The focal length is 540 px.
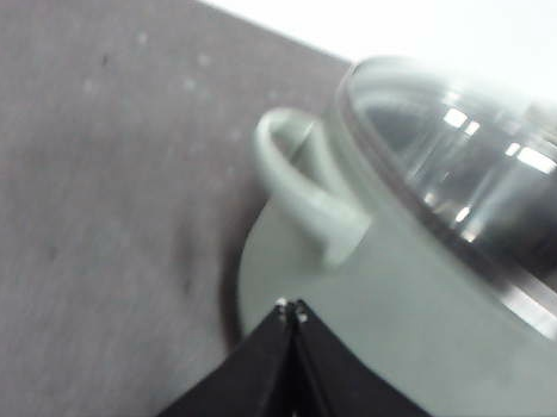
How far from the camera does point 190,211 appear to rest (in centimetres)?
36.5

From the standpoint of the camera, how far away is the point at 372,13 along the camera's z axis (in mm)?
773

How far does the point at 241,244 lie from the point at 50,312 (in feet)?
0.432

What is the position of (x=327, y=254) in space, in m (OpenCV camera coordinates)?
(0.019, 0.018, 0.212)

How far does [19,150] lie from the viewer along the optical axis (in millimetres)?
342

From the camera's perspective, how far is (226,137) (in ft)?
1.524

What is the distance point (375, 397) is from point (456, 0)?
80.1 centimetres

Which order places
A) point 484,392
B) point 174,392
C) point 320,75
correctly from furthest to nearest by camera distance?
point 320,75 → point 174,392 → point 484,392

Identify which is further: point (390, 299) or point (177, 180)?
point (177, 180)

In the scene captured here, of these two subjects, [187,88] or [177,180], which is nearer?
[177,180]

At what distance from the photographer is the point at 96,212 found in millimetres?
326

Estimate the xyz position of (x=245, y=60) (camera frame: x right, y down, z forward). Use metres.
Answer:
(-0.038, -0.171, 0.624)

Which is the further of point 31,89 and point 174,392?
point 31,89

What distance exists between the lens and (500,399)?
0.602 ft

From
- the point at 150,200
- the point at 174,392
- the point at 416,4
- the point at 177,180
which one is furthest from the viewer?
the point at 416,4

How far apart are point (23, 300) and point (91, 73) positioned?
253mm

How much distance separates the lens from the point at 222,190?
0.400 m

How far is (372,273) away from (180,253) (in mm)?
159

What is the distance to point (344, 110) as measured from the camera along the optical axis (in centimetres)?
23.9

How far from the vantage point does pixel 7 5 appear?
48.7 cm

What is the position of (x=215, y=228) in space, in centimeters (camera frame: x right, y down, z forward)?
(-4.2, 1.3, 36.2)

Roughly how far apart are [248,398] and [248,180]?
0.345m
